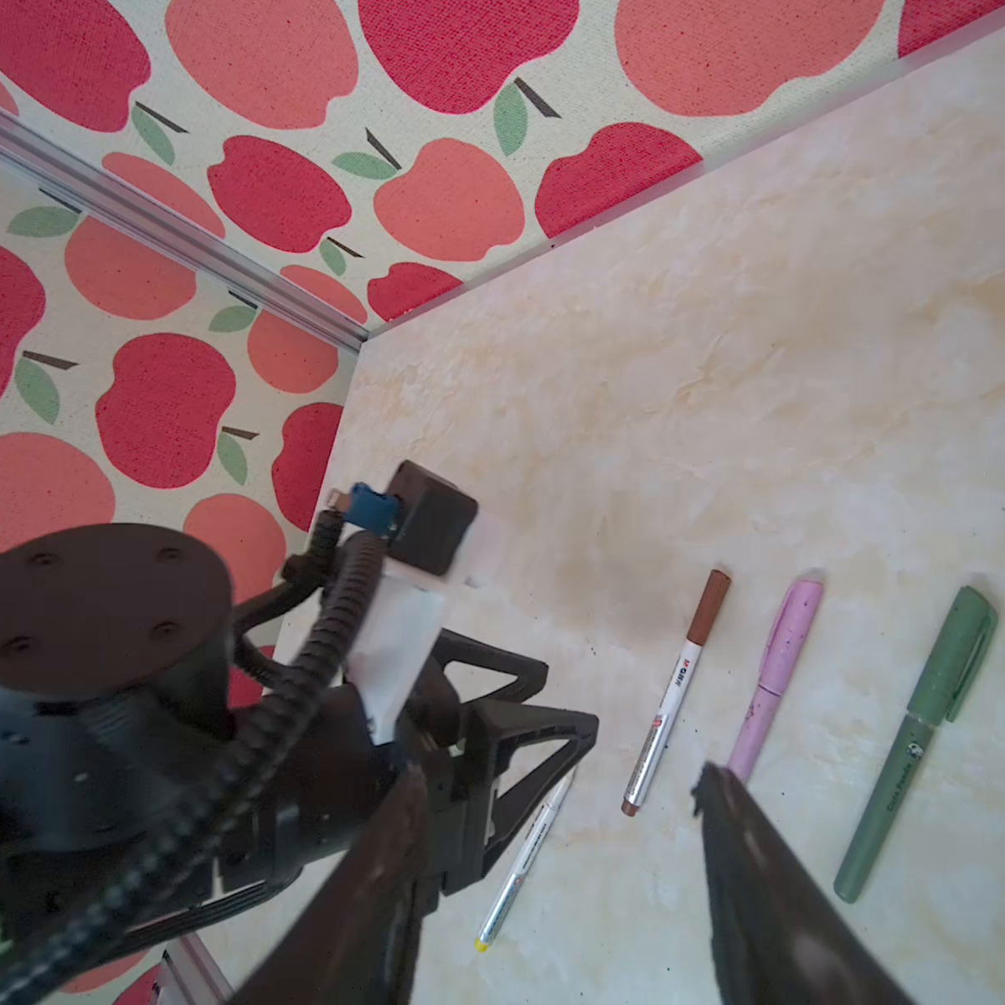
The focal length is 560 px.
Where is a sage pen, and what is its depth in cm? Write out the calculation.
Position in the image: (970, 622)
Opposite edges: (848, 902), (982, 597)
Size in pixels = sqrt((982 - 848)^2 + (902 - 597)^2) = 333 px
Actual size ≈ 13.7 cm
Depth = focal length * actual size / size in pixels = 560 * 13.7 / 333 = 23.0 cm
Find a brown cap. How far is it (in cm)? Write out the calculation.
Position in the image: (718, 580)
Opposite edges: (693, 642), (723, 572)
Size in pixels = sqrt((723 - 693)^2 + (642 - 572)^2) = 76 px
Actual size ≈ 4.2 cm
Depth = focal length * actual size / size in pixels = 560 * 4.2 / 76 = 30.9 cm
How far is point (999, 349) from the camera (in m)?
0.277
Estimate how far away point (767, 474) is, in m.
0.339
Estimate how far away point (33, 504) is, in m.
0.606
